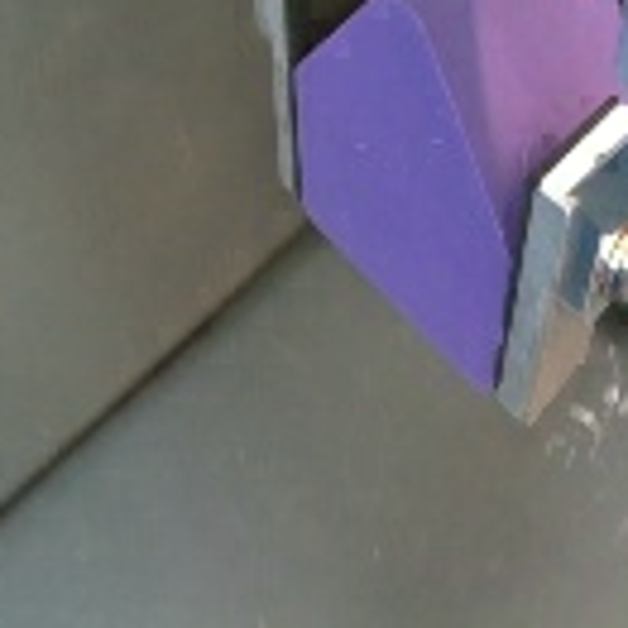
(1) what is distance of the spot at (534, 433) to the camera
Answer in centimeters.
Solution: about 28 cm
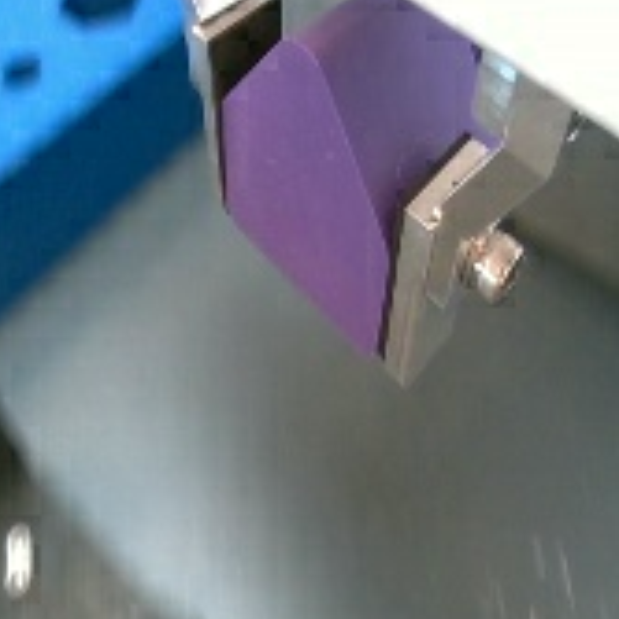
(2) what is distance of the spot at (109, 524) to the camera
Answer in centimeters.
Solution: about 21 cm
